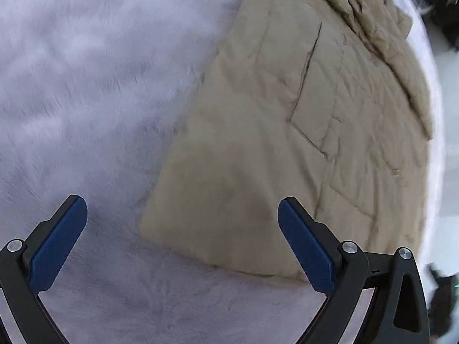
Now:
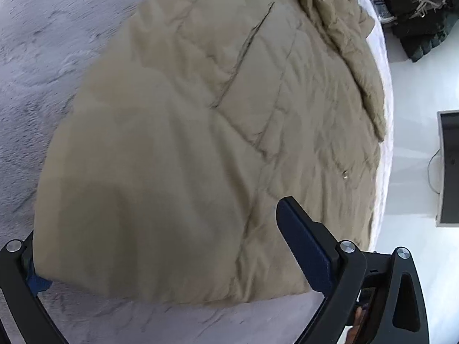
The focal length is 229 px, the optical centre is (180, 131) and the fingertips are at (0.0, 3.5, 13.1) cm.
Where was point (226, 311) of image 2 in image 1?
[296, 294]
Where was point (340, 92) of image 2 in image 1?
[386, 96]
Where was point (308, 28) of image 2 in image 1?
[353, 41]
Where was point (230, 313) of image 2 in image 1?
[299, 296]
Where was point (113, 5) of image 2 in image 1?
[200, 43]
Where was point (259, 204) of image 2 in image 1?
[324, 195]
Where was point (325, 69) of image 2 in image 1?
[370, 77]
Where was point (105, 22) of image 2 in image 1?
[196, 57]
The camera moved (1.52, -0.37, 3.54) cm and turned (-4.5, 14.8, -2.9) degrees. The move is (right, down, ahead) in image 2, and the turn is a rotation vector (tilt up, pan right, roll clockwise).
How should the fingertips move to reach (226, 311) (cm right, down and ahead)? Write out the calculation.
In image 1: (296, 294)
Lens distortion: noticeable, but triangulation still works here
With the camera's turn undone = (296, 294) rotated by (4.5, -14.8, 2.9) degrees = (219, 260)
Parallax in y = 260 - 311 = -51 px
Pixels from centre = 260 - 131 = 129 px
Depth = (focal length * move down - pixels from centre * move ahead) / parallax = (229 * (-0.37) - 129 * 3.54) / (-51) = (-84.73 - 456.66) / (-51) = -541.39 / (-51) = 10.6 cm
Right of the camera ≈ 2.8 cm
Down from the camera ≈ 11.0 cm
Offset = (right, down, depth) - fingertips = (2.8, 11.0, 10.6) - (0.0, 3.5, 13.1) = (2.8, 7.5, -2.5) cm
Between the fingers? no
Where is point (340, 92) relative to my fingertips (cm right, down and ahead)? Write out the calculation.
In image 1: (386, 96)
Lens distortion: too large to triangulate
Depth by eye ≈ 20.9 cm
Right of the camera ≈ 17.9 cm
Down from the camera ≈ -4.4 cm
Offset = (right, down, depth) - fingertips = (17.9, -4.4, 20.9) - (0.0, 3.5, 13.1) = (17.9, -7.9, 7.8) cm
Between the fingers? no
